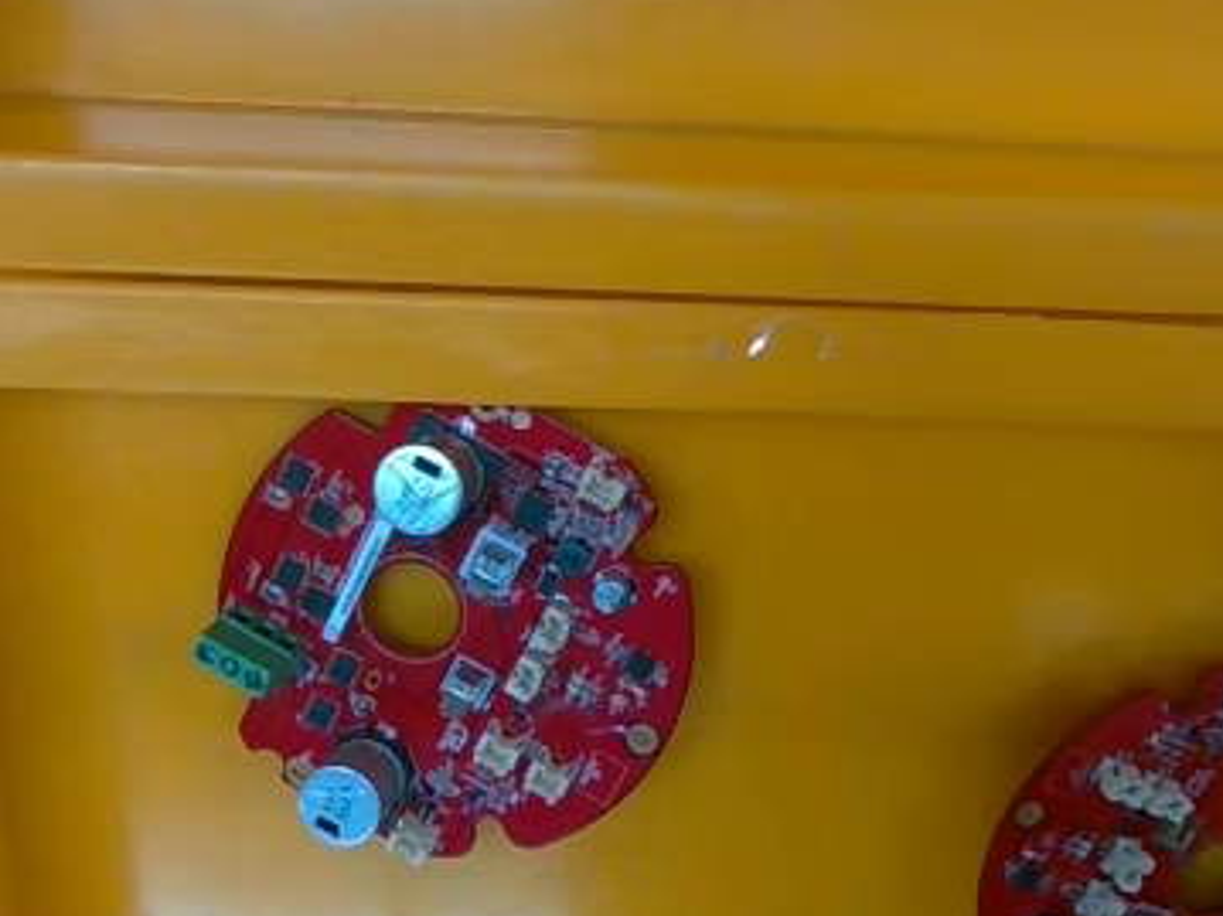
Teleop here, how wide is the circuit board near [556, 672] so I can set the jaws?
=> 91 mm
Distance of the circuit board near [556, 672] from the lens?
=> 254 mm
